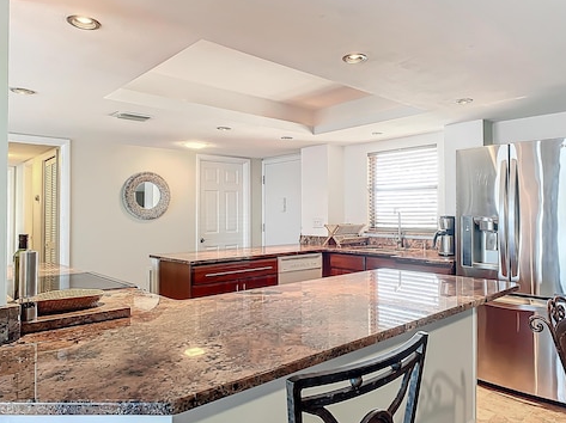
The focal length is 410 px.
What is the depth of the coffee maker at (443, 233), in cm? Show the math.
Endpoints: (444, 215), (443, 256)
Real span ~ 38.4 cm
Span in pixels = sqrt((444 - 443)**2 + (256 - 215)**2) = 41 px
Distance = focal length * real span / span in pixels = 410 * 38.4 / 41 = 384.0 cm
